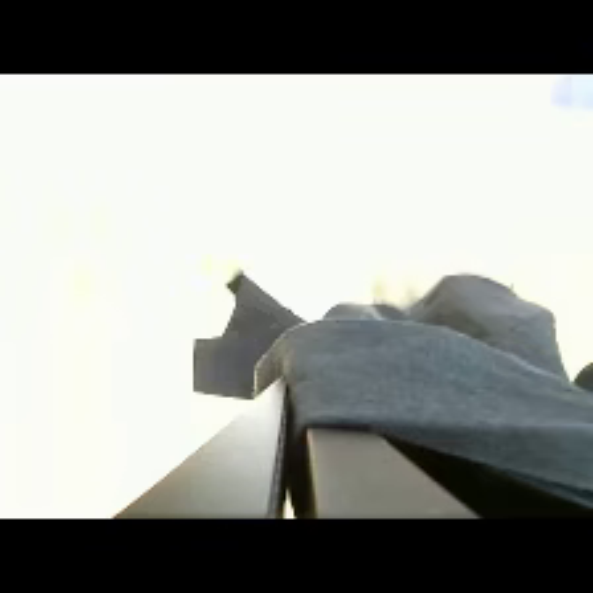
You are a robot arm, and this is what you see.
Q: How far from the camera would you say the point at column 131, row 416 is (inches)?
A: The camera is 13 inches from the point at column 131, row 416.
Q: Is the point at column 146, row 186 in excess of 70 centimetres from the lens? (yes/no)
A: no
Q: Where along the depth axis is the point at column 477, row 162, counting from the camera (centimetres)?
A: 39 centimetres from the camera.
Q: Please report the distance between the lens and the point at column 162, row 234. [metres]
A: About 0.34 metres.
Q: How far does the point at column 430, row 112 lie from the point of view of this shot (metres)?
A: About 0.38 metres from the camera.
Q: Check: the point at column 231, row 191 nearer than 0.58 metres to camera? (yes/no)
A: yes
